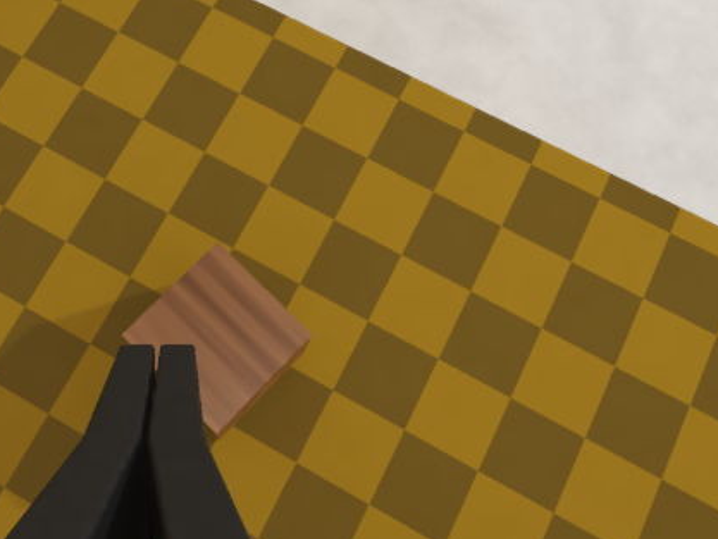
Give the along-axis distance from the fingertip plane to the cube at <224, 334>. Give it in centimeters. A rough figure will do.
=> 6 cm
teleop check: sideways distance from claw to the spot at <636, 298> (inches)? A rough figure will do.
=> 5 in to the right
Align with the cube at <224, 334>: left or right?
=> Right
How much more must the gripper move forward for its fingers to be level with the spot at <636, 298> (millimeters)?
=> 89 mm
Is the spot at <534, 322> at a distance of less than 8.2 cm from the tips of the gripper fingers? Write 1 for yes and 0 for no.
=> 0
